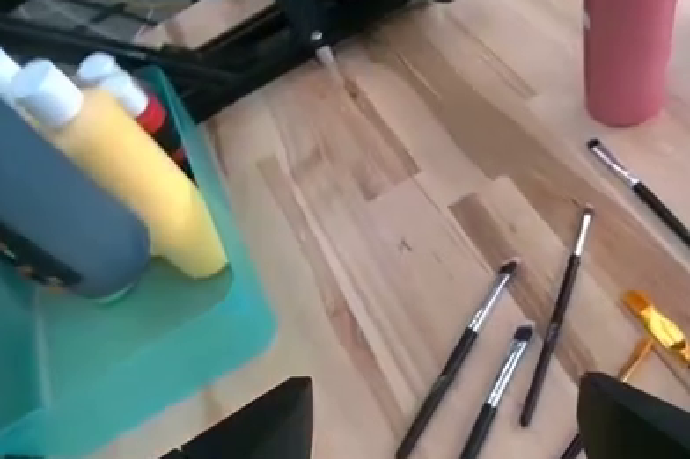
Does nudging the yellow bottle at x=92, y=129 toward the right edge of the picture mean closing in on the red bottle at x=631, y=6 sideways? Yes.
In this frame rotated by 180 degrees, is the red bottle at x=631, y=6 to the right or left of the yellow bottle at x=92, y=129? Left.
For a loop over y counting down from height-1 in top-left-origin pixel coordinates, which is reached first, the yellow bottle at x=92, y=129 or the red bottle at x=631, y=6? The yellow bottle.
